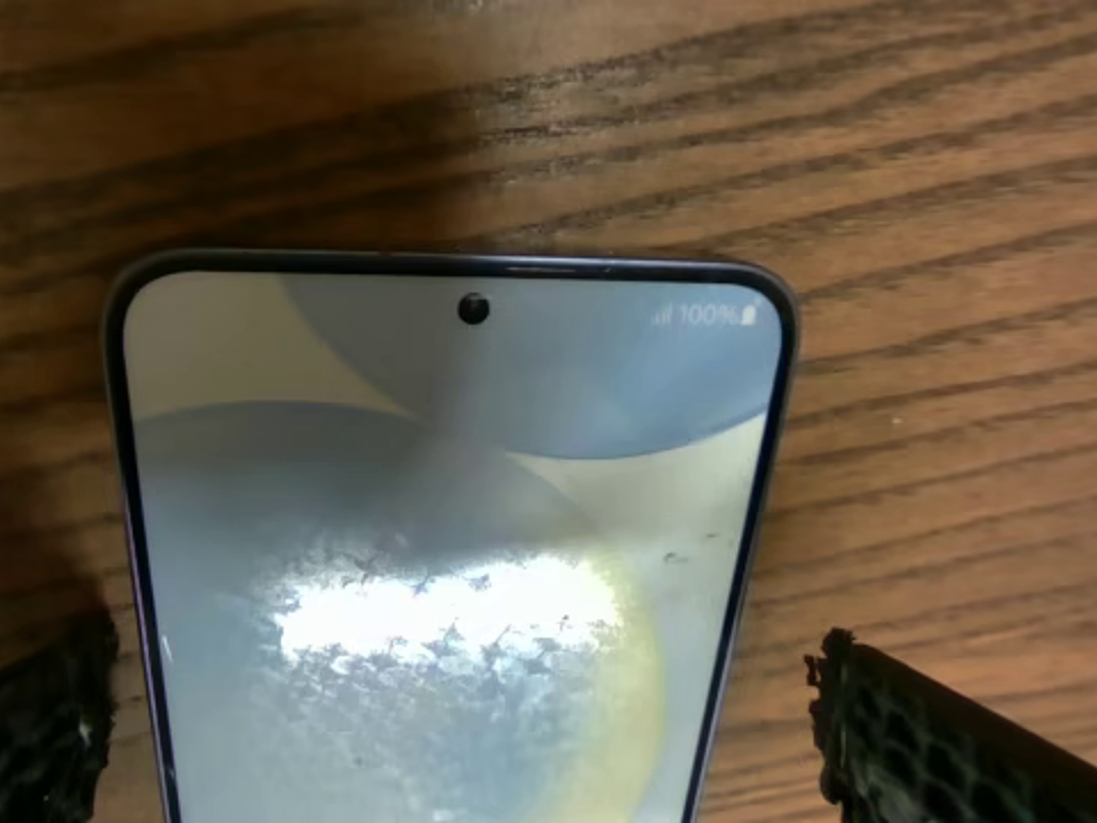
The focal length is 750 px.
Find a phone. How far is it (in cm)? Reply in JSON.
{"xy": [446, 442], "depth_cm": 9.2}
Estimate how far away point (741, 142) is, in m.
0.084
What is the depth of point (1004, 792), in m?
0.066
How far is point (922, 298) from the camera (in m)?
0.095
